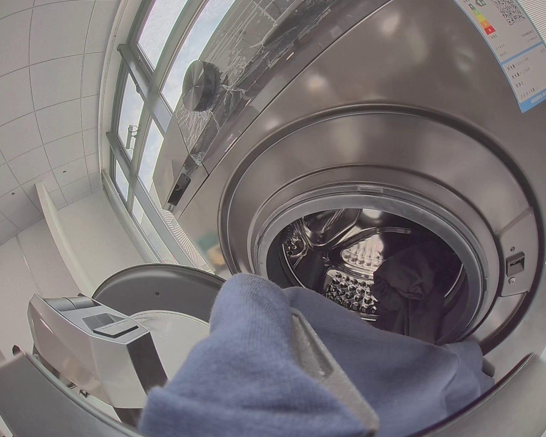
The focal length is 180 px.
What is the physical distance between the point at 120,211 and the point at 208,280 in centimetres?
346.9

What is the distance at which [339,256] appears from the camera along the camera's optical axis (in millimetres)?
559

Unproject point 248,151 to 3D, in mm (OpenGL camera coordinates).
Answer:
(-27, 73, -192)

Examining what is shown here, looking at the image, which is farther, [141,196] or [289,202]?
[141,196]

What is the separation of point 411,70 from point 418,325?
322 millimetres

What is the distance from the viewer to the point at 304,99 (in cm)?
13.4

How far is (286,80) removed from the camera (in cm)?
13.1

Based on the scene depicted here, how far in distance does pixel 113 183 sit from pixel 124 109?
1.696 metres

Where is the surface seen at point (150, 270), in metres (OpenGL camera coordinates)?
(-0.226, -0.097, -0.296)

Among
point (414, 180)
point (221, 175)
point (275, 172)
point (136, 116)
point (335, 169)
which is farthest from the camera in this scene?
point (136, 116)

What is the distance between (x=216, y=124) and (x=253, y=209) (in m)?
0.116

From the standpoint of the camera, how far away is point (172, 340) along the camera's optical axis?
0.290m

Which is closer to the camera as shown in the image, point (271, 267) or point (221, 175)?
point (221, 175)

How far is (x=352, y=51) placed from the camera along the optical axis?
0.095m

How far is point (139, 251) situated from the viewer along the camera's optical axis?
2.748 metres

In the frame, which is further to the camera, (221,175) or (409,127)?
(221,175)

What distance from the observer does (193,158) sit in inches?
9.32

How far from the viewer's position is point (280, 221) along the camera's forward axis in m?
0.219

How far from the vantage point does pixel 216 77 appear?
0.518 ft

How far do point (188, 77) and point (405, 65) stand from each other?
0.714ft

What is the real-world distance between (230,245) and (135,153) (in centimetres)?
245.7

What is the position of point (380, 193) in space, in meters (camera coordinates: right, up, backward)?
(0.093, 0.021, -0.144)

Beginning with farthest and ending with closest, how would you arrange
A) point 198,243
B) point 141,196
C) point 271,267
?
point 141,196, point 198,243, point 271,267
